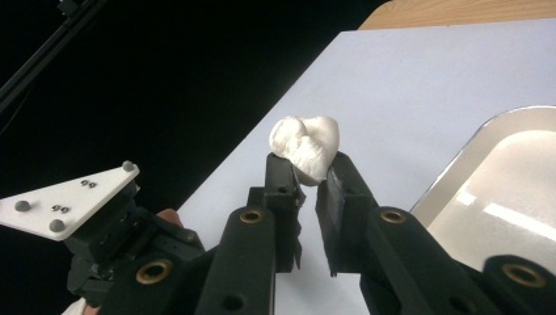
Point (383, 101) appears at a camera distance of 32.0 centimeters.
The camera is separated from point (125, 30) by 84.7 centimeters.
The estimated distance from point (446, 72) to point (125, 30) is 89.1 centimeters.
